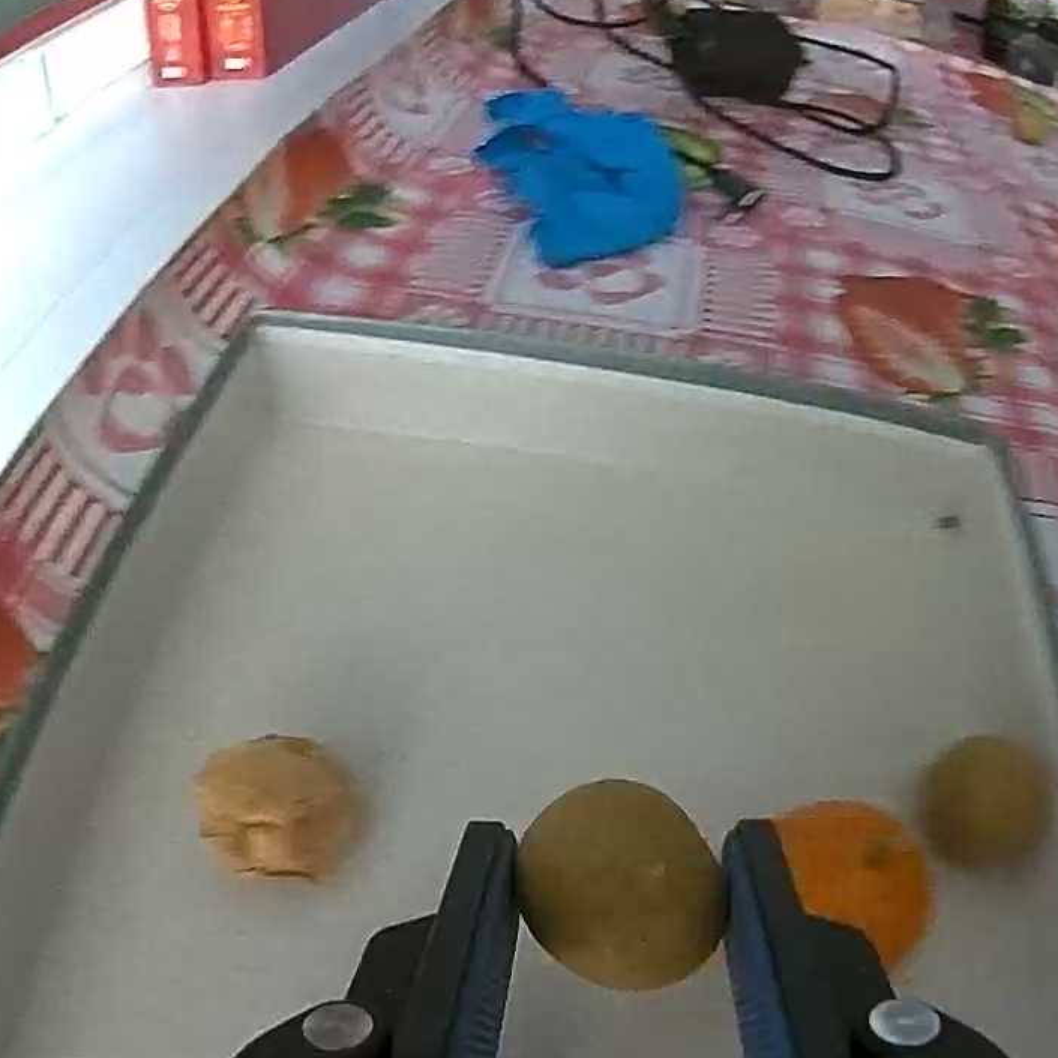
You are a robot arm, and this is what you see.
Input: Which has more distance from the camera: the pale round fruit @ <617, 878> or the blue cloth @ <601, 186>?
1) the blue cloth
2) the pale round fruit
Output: 1
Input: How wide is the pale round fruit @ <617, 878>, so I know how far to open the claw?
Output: 24 millimeters
